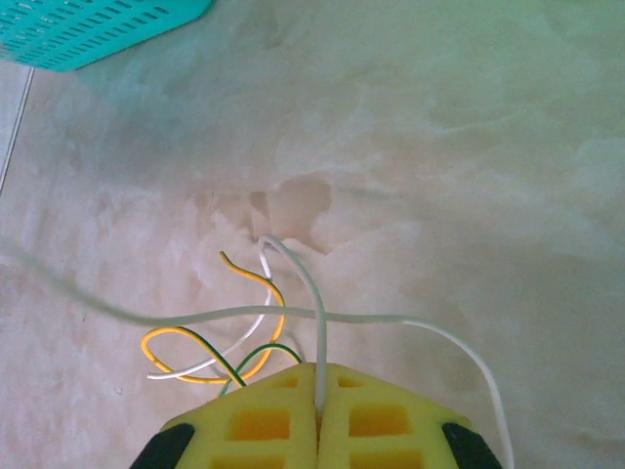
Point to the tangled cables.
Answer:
(280,313)

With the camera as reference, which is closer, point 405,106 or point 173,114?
point 405,106

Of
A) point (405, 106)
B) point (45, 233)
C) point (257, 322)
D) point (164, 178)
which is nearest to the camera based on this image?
point (405, 106)

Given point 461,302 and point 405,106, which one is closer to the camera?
point 461,302

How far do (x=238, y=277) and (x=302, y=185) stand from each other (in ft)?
0.145

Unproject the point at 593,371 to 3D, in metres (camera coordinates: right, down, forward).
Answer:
(0.061, 0.029, 0.082)

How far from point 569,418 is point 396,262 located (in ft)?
0.179

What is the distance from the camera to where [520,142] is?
0.325 feet

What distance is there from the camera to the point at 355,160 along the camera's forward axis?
128 millimetres

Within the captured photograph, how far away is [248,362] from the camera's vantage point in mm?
138

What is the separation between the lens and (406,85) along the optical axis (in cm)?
12.2

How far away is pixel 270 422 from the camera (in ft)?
0.234

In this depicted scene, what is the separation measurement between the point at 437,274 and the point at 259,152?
0.289ft

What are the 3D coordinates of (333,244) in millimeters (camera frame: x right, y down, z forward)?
(7, 2, 128)

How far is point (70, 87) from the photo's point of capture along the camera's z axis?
0.298 metres

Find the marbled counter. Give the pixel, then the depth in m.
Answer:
[469,147], 0.107 m

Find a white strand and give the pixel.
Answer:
(319, 337)

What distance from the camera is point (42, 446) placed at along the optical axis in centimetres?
22.2

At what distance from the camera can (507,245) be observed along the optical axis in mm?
97

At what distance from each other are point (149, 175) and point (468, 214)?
0.544ft
